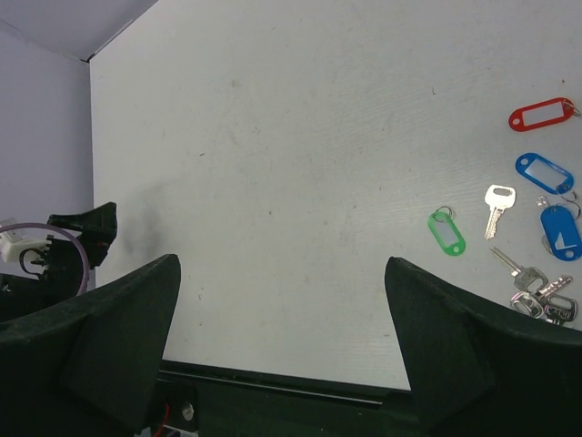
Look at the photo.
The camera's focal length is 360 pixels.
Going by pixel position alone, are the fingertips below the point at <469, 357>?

No.

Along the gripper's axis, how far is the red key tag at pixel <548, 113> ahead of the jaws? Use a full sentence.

The along-axis distance from the fingertips to the red key tag at pixel <548, 113> works out to 195 millimeters.

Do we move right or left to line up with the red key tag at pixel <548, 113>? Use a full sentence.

Relative to the end effector, the red key tag at pixel <548, 113> falls on the right.

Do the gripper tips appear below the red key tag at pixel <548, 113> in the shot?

Yes.

